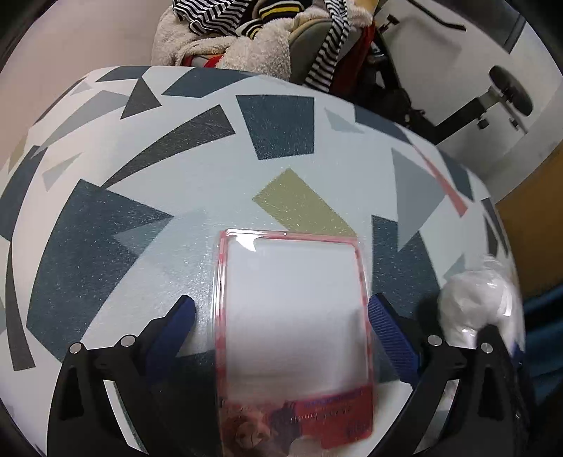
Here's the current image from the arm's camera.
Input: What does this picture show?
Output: It shows a black gripper reaching towards a flat, red-edged rectangular item on a surface with a geometric pattern.
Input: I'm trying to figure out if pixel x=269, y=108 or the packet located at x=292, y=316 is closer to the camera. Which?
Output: packet located at x=292, y=316
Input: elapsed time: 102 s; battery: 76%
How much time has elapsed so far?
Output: 102 seconds
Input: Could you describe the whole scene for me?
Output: A flat rectangular item with a red border and a pale, blank middle lies on a surface covered in grey, black and olive geometric shapes. Black gripper fingers reach in from the bottom, and some crumpled clear plastic sits to the right. Behind the surface there are striped and fleecy fabrics and part of what looks like a chair.
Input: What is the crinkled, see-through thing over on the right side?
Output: It looks like a crumpled piece of clear plastic, perhaps a bag or wrapper.
